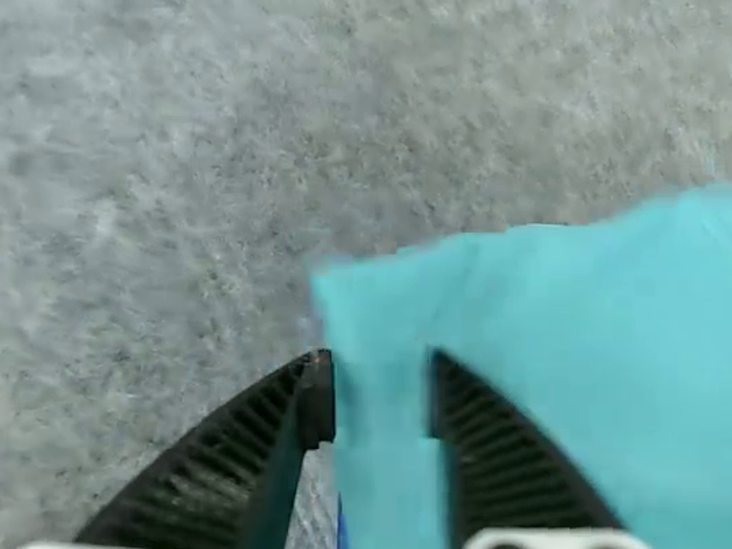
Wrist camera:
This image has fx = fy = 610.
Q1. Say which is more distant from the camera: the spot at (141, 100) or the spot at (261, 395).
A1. spot at (141, 100)

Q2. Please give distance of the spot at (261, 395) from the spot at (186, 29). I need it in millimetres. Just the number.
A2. 147

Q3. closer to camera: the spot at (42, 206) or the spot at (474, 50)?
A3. spot at (42, 206)

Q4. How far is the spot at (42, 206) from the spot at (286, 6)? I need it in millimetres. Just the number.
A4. 107

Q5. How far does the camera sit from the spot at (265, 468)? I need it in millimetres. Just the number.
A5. 95

